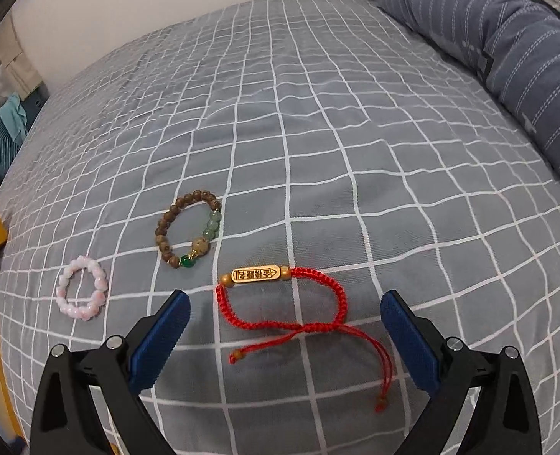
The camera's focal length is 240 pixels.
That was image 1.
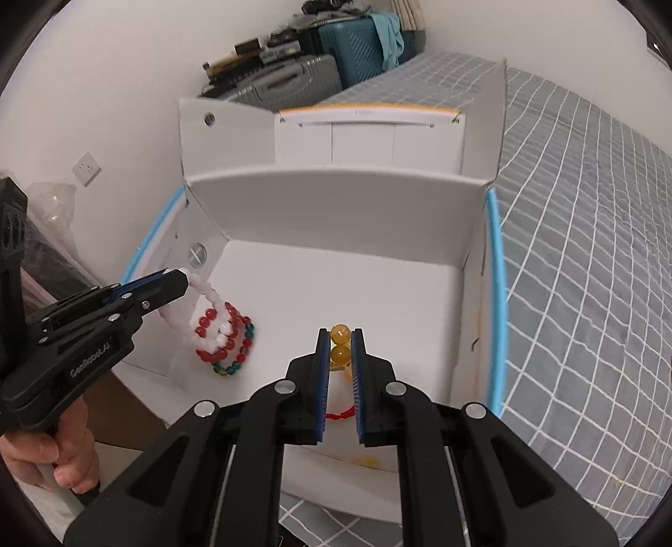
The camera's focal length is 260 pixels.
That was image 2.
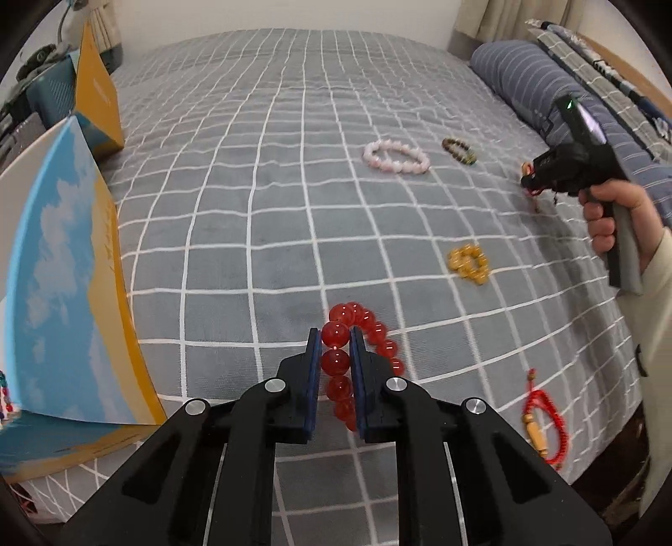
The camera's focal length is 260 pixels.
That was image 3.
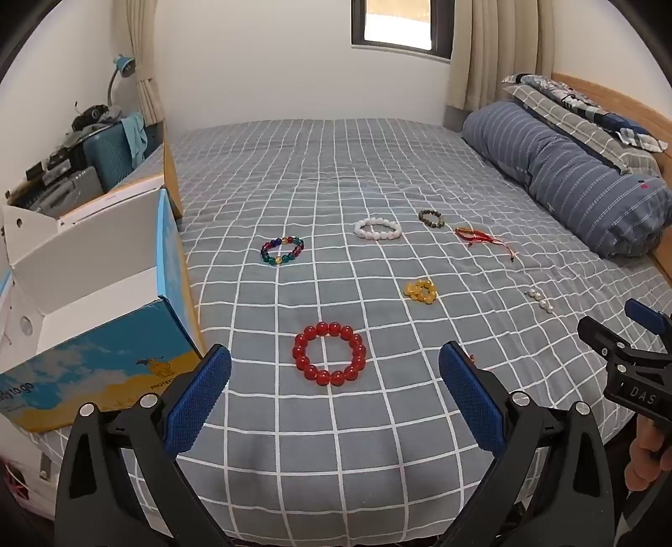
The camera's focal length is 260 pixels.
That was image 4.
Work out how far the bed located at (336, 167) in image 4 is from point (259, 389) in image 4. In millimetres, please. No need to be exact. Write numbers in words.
Six hundred thirty-four millimetres.

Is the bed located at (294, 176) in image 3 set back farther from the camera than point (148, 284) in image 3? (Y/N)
Y.

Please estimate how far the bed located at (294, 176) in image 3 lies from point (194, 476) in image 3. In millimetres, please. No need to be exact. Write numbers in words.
Two hundred forty-one millimetres.

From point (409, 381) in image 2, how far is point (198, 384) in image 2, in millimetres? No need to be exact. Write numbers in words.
Two hundred thirty-nine millimetres.

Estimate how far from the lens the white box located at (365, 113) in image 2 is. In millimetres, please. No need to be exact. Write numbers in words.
Three hundred seventy-seven millimetres.

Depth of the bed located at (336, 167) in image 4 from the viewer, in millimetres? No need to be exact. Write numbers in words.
Six hundred ninety-four millimetres.

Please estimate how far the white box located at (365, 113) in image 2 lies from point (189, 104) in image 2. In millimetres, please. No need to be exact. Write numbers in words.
Two hundred eighty-two millimetres.

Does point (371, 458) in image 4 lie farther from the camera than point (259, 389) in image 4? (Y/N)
N.

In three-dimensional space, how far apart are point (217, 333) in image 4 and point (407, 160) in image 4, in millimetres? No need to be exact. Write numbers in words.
Seven hundred ninety-one millimetres.

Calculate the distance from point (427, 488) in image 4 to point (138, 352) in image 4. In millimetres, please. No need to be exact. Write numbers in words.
Two hundred fifty-five millimetres.

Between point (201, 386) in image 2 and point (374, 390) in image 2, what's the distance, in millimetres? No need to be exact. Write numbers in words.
Two hundred sixty-six millimetres.

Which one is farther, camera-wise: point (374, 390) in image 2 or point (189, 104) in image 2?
Point (189, 104) in image 2.

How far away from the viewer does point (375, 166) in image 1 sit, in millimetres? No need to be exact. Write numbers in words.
One hundred eighty-one millimetres.

